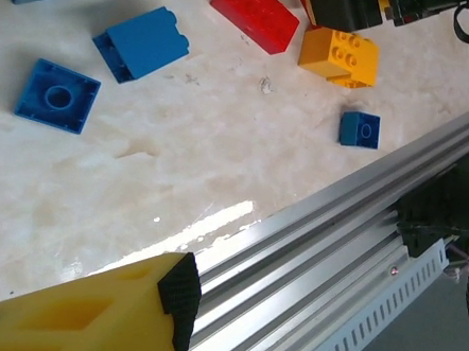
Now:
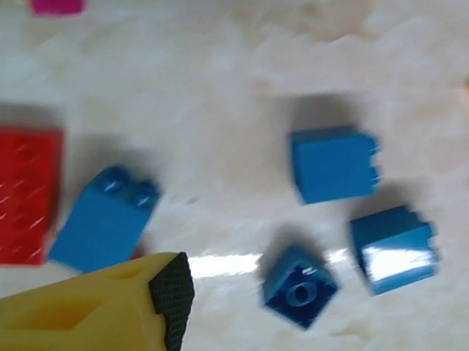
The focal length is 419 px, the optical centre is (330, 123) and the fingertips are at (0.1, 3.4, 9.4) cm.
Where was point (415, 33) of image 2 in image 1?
out of view
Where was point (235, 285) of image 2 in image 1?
out of view
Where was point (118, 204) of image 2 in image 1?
out of view
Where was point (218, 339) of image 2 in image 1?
out of view
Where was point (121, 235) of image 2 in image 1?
out of view
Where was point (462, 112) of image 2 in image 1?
out of view
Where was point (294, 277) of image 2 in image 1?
[43, 78]
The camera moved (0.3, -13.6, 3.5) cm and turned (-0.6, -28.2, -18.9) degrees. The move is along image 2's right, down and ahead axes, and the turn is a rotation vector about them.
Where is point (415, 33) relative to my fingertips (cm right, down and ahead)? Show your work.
Same point in image 1: out of view, so can't triangulate
Depth by eye ≈ 24.1 cm
Right of the camera = (x − centre x) × depth ÷ focal length = (415 − 330) × 24.1 ÷ 419 = 4.9 cm
Down from the camera = (y − centre y) × depth ÷ focal length = (33 − 123) × 24.1 ÷ 419 = -5.2 cm
From the fingertips = (right, down, depth) − fingertips = (4.9, -5.2, 24.1) − (0.1, 3.4, 9.4) = (4.8, -8.6, 14.7) cm
Would the fingertips close on that exact spot? no
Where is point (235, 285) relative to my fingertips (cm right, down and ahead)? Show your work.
Same point in image 1: out of view, so can't triangulate
Depth by eye ≈ 23.9 cm
Right of the camera = (x − centre x) × depth ÷ focal length = (235 − 330) × 23.9 ÷ 419 = -5.4 cm
Down from the camera = (y − centre y) × depth ÷ focal length = (285 − 123) × 23.9 ÷ 419 = 9.2 cm
From the fingertips = (right, down, depth) − fingertips = (-5.4, 9.2, 23.9) − (0.1, 3.4, 9.4) = (-5.5, 5.8, 14.5) cm
Would the fingertips close on that exact spot? no
